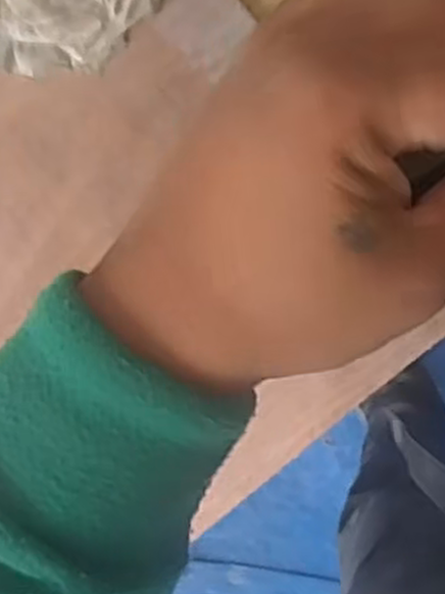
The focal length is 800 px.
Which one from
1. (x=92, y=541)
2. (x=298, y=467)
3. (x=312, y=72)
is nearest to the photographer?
(x=312, y=72)

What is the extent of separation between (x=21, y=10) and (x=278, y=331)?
412 mm

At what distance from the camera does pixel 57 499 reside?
19.9cm

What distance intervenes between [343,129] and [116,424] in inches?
3.45

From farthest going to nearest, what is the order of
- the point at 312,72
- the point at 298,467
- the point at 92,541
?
the point at 298,467
the point at 92,541
the point at 312,72

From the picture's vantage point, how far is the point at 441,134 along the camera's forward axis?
0.605 ft

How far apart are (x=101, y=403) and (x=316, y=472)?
1087 mm

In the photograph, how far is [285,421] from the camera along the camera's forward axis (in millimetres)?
579

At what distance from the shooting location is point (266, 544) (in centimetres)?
129.6

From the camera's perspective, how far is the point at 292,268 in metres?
0.187

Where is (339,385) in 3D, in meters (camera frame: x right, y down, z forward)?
(0.084, 0.062, 0.568)

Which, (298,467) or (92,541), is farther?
(298,467)

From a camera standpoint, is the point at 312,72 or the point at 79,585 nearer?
the point at 312,72

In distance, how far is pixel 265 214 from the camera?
0.187 metres

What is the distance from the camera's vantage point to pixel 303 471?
1.257 m

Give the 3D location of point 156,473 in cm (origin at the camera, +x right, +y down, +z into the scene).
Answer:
(-1.6, 4.3, 20.4)

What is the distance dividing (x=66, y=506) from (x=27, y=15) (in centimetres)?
41.4

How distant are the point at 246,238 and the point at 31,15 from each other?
40.1 centimetres

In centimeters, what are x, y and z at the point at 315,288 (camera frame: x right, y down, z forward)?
(2.2, -0.2, 18.8)

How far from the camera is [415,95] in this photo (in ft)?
0.585

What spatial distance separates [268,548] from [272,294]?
117.5 centimetres

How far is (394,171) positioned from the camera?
0.186 metres

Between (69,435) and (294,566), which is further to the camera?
(294,566)
